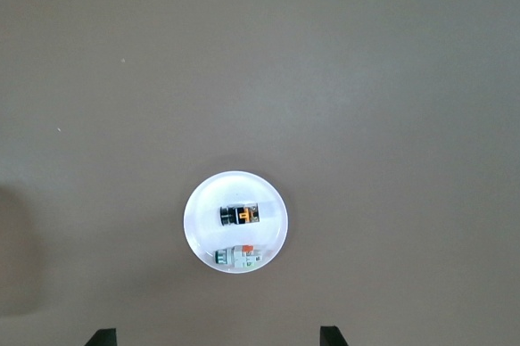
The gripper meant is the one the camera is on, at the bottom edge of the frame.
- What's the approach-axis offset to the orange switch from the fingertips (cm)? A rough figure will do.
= 43
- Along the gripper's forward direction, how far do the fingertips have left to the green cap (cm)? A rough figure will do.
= 43
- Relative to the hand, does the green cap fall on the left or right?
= right
